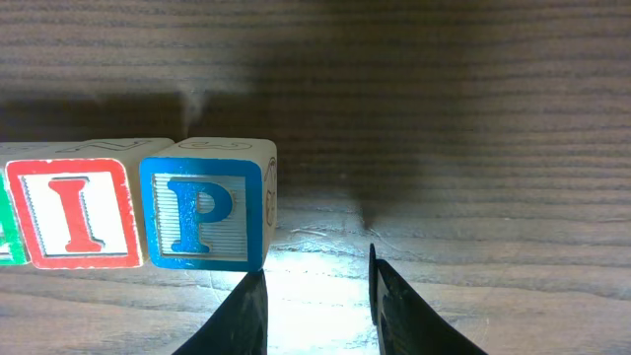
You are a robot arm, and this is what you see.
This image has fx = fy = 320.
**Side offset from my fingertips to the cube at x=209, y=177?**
left by 0.024 m

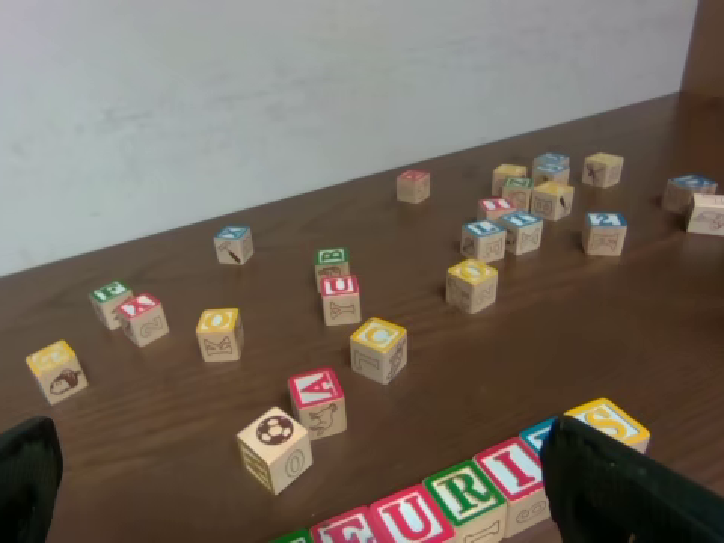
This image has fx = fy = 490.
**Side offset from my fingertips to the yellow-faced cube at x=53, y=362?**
left by 0.178 m

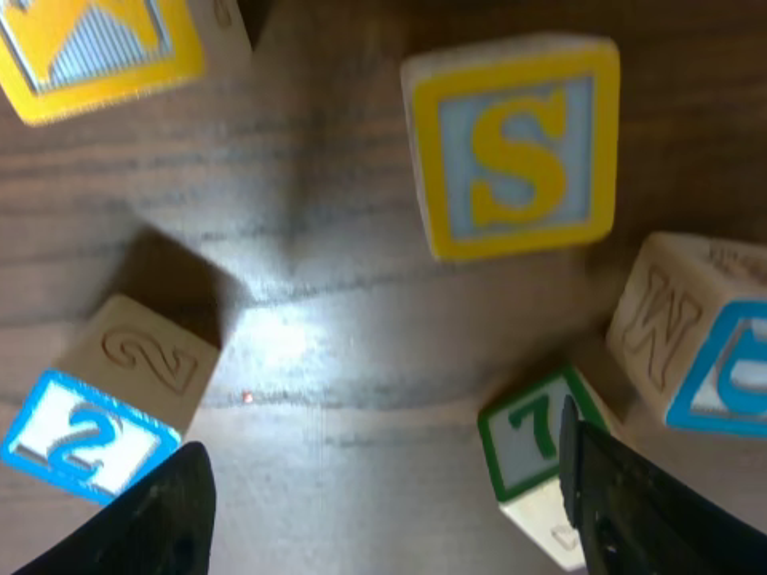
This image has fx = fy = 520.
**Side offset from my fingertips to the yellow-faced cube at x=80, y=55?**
left by 0.042 m

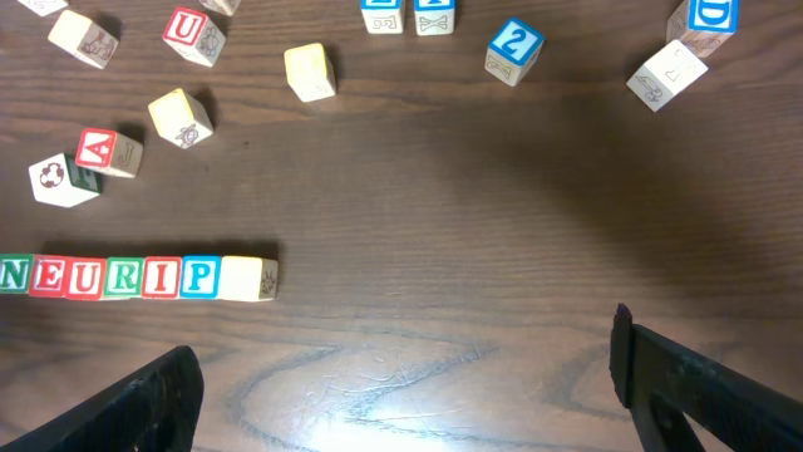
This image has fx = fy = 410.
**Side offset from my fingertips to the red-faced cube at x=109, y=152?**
left by 0.223 m

